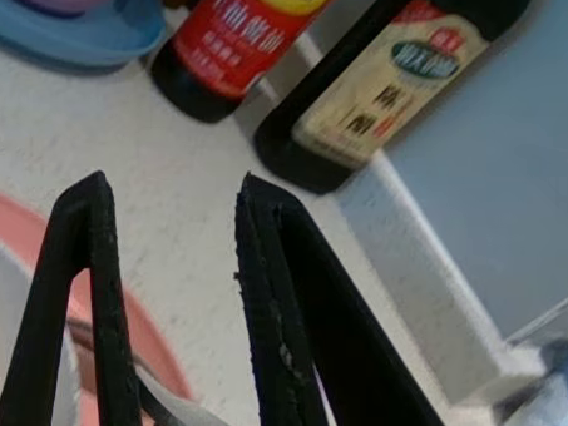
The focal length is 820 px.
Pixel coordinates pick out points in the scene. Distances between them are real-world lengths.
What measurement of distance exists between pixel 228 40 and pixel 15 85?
0.14 meters

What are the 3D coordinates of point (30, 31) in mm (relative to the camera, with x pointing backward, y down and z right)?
(-428, -100, -138)

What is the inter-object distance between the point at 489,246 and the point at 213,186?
0.18 metres

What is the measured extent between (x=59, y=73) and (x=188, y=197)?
0.10m

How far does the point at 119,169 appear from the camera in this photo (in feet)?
1.43

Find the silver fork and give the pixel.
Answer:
(188,421)

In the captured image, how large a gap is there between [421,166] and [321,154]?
0.241 ft

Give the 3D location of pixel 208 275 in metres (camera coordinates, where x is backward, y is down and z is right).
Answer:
(-0.425, 0.032, -0.041)

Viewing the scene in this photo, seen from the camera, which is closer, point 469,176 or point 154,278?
point 154,278

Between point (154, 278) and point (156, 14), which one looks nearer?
point (154, 278)

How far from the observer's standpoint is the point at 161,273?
39.9cm

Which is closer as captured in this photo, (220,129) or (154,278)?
(154,278)

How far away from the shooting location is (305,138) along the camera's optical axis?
21.43 inches

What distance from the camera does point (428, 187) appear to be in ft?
1.88

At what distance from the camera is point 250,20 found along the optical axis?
0.49 m

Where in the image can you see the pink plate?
[162,361]

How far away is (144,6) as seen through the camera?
543 mm

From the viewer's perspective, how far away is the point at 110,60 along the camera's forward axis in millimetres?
473

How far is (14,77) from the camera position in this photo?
0.43m
